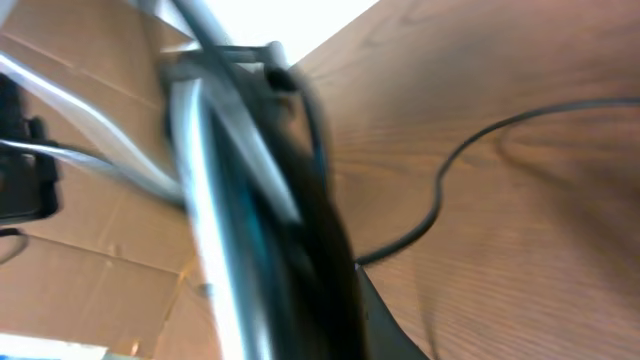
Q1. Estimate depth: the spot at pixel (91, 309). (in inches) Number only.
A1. 29.8

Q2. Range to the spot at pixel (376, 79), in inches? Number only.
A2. 17.9

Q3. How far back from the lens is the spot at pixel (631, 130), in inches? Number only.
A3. 7.3

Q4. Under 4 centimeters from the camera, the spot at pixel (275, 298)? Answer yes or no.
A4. No.

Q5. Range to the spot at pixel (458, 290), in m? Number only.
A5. 0.231

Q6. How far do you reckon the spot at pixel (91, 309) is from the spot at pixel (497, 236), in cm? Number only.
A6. 88.7

